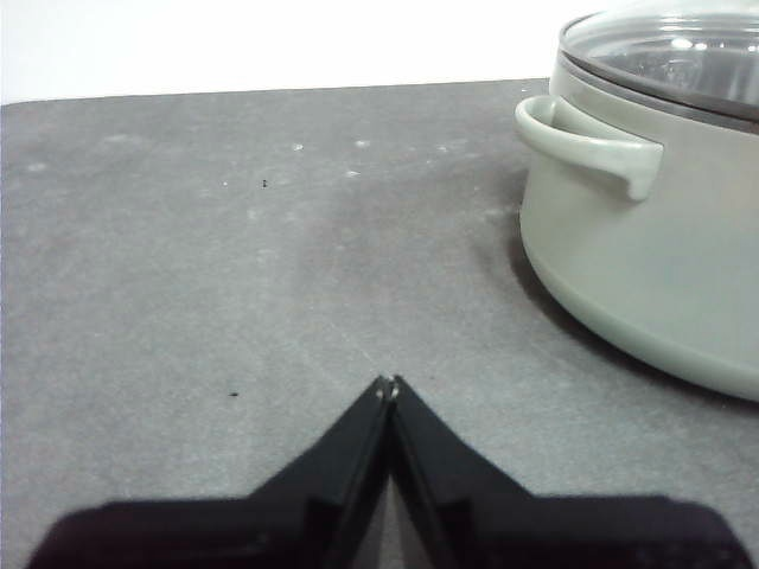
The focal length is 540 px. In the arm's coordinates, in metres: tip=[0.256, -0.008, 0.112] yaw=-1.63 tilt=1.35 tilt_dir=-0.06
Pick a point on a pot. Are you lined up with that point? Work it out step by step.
Pot: at (664, 227)
Where the gripper would land if it went straight down: below the picture
Offset right in the picture ≈ 0.115 m
Offset up in the picture ≈ 0.105 m
Picture right, in the arm's axes = (cos(yaw), sin(yaw)) = (cos(-1.63), sin(-1.63)) = (-0.059, -0.998)
Picture up, in the arm's axes = (-sin(yaw), cos(yaw)) = (0.998, -0.059)
Move = offset right × picture right + offset up × picture up = 0.115 × (-0.059, -0.998) + 0.105 × (0.998, -0.059) = (0.098, -0.121) m
New position = tip + move = (0.256, -0.008) + (0.098, -0.121) = (0.354, -0.129) m
Distance to move = √(0.098² + (-0.121)²) = 0.156 m
Lined up (within 0.02 m)? 0.156 ≥ 0.02, so no
